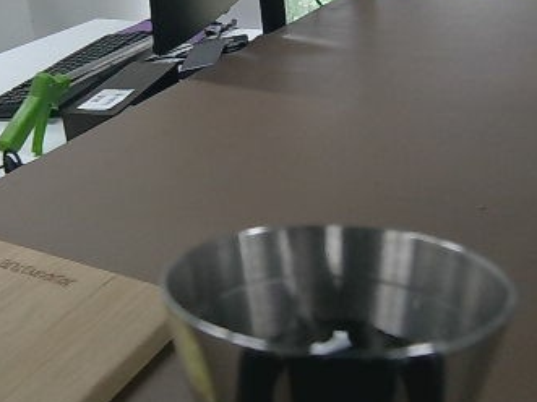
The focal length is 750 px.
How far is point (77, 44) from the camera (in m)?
1.625
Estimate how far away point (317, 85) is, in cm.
92.9
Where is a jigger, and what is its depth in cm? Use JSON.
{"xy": [336, 365], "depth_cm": 15.8}
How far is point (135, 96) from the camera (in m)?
1.050
